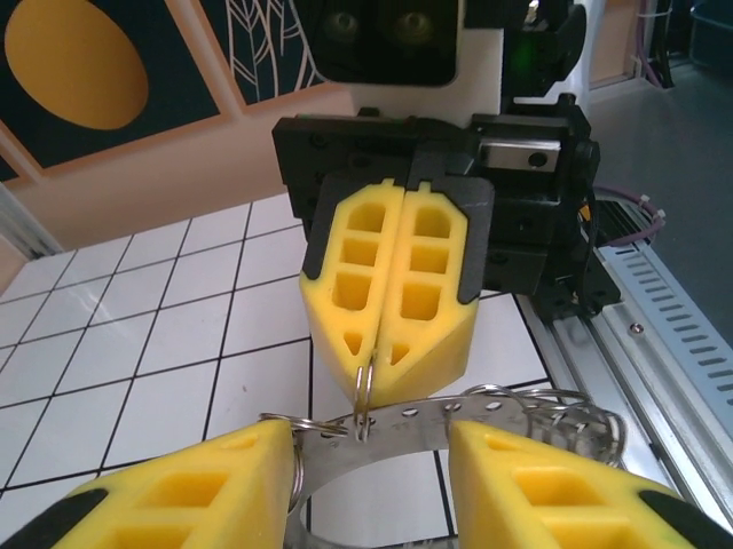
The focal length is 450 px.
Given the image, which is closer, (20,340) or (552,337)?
(552,337)

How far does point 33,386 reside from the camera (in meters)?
0.509

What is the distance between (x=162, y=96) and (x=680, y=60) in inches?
29.27

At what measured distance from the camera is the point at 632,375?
13.38 inches

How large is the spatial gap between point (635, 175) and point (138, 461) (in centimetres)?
58.6

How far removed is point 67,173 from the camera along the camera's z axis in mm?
720

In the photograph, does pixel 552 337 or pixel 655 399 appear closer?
pixel 655 399

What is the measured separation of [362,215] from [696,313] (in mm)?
352

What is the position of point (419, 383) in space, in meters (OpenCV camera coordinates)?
(0.015, 0.029, 0.123)

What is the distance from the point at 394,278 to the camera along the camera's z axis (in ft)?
0.413

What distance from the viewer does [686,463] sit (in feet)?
0.951

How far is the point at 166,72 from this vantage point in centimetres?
63.0

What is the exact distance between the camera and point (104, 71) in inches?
24.56

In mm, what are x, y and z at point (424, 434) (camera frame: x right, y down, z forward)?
(15, 40, 115)

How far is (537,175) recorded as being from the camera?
156 mm

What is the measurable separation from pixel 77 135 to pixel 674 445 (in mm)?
816

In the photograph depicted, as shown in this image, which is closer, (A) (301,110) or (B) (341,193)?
(B) (341,193)

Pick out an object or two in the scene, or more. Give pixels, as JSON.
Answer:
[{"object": "flat grey band", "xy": [428, 424]}]
